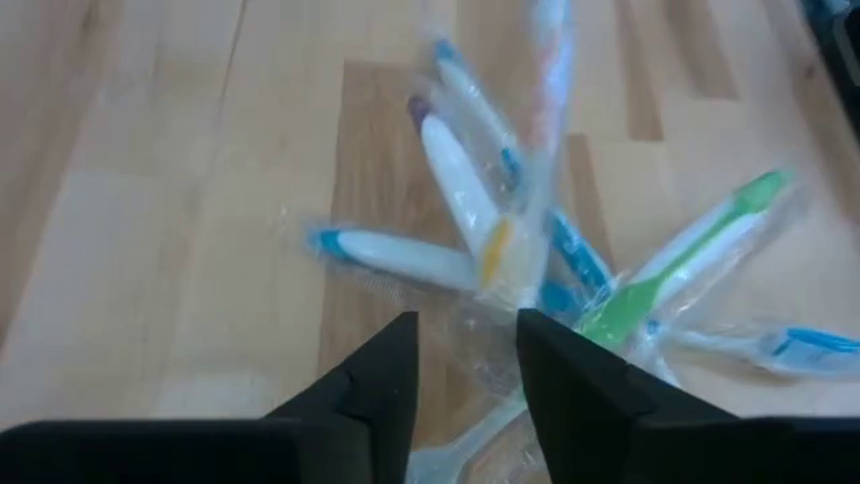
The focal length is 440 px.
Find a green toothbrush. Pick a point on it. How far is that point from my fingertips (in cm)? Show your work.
Where the fingertips would meet: at (473, 322), depth ≈ 11.0 cm
Green toothbrush: at (696, 248), depth ≈ 15.0 cm
Forward = object depth - fingertip depth = 15.0 - 11.0 = 4.0 cm
Right of the fingertips ≈ 8.1 cm
Down from the fingertips ≈ -1.8 cm
Total distance = √(forward² + right² + down²) = √(4.0² + 8.1² + (-1.8)²) = 9.2 cm
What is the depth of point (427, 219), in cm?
15.4
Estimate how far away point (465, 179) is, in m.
0.135
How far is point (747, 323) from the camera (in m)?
0.156
